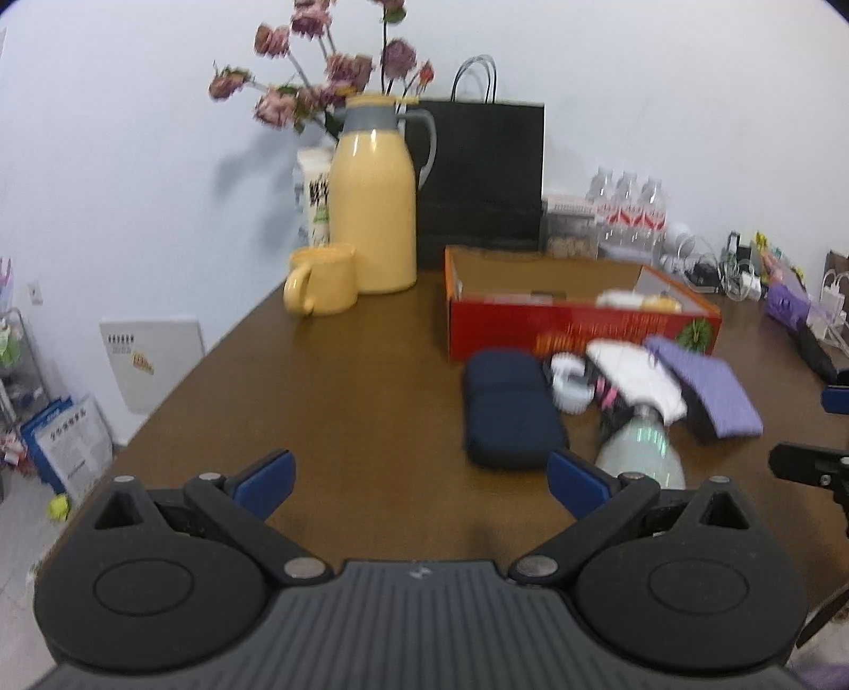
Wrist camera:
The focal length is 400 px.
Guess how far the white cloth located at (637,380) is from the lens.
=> around 32.5 centimeters
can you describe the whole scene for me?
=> a brown table stands against a pale wall, with a yellow jug and mug, a black bag, a red open box and some clear bottles towards the back. nearer the front there's a dark blue padded item, a pale green bottle and a few fabric-looking things, while dried-looking pink flowers rise up behind the jug. black gripper jaws with blue pads show along the bottom edge.
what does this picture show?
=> a robot gripper's view of a brown table with assorted household items on it, set against a plain light wall.
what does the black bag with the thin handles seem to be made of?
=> paper or thin card
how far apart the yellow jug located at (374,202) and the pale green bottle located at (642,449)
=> around 48.5 centimeters
